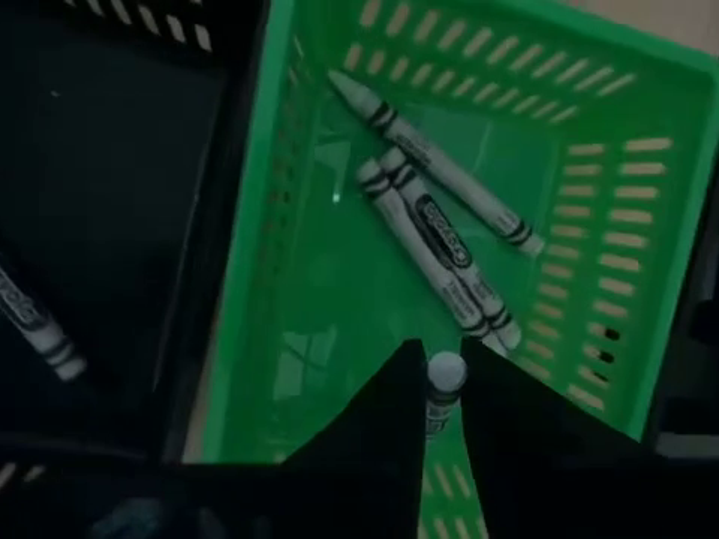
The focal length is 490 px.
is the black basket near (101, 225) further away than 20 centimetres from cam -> no
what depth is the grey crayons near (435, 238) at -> That's 15.9 centimetres.
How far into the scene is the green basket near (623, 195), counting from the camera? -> About 13.9 centimetres.
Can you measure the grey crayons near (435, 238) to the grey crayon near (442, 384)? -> They're about 7.6 centimetres apart.
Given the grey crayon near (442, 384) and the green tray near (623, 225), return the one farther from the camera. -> Farther: the green tray
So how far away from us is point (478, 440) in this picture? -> It's roughly 8.2 centimetres from the lens.
